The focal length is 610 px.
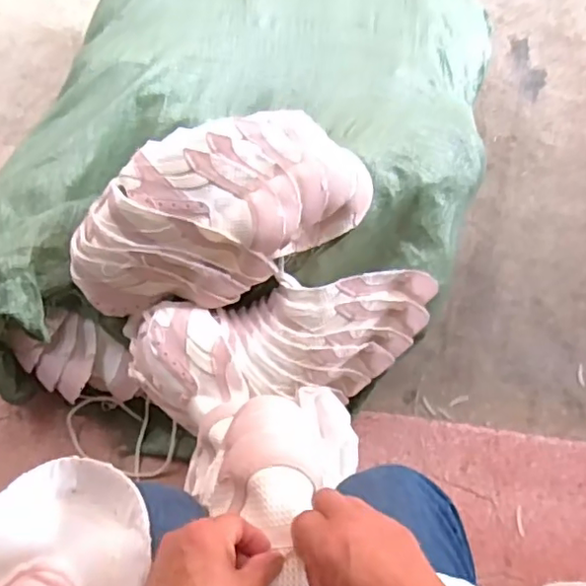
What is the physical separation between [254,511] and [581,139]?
118.4 centimetres

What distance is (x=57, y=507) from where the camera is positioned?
0.42 m

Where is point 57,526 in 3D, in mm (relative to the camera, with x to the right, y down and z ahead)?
(-162, 161, 419)

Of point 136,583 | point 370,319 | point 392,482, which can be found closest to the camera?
point 136,583

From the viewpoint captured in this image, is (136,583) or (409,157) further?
(409,157)

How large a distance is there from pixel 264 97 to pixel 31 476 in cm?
66.7

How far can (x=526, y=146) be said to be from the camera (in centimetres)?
128.2

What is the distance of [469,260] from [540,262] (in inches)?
5.05

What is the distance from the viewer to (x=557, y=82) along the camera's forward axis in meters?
1.39

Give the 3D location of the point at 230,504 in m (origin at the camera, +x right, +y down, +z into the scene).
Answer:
(-0.047, 0.158, 0.456)

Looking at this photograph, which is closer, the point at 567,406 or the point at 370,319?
the point at 370,319

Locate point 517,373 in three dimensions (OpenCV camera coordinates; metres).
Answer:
(0.372, 0.133, 1.008)

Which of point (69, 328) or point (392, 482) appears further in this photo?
point (69, 328)

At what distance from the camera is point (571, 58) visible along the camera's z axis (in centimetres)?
143.0

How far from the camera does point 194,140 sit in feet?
2.36

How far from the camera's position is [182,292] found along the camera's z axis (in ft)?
2.50

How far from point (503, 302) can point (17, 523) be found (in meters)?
0.87

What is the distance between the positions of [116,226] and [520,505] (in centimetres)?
68.6

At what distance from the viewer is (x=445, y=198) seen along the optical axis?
86.2cm

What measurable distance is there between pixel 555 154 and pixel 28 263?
105.1cm

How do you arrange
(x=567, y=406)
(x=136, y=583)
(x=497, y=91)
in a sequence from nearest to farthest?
(x=136, y=583)
(x=567, y=406)
(x=497, y=91)

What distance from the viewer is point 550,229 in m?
1.16

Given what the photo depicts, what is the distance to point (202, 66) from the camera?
0.92 m
